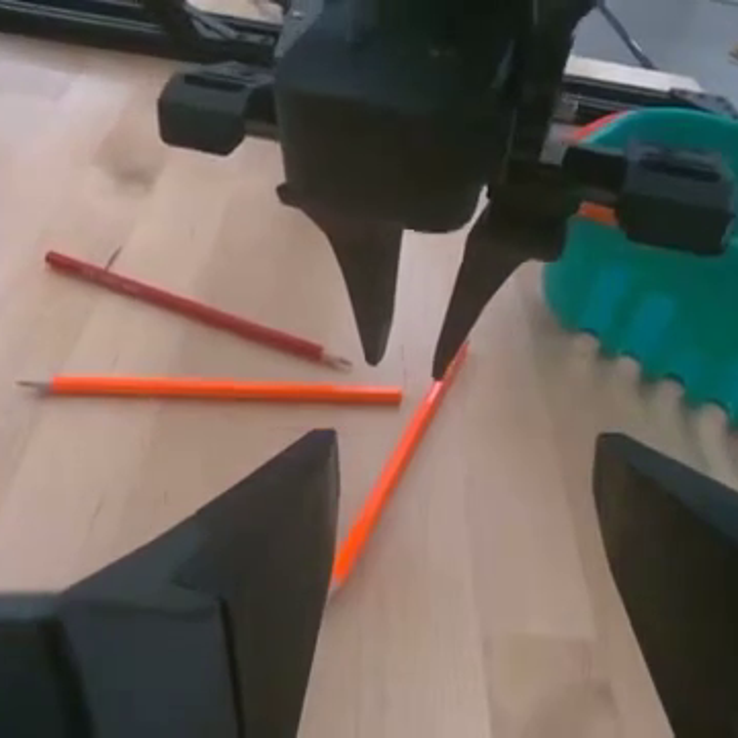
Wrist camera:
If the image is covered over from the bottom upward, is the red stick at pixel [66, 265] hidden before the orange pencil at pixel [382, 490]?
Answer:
No.
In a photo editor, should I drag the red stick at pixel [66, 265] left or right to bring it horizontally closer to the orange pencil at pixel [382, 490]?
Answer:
Right.
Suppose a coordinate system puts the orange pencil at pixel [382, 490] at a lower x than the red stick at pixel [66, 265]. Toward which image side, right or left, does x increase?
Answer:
Left.
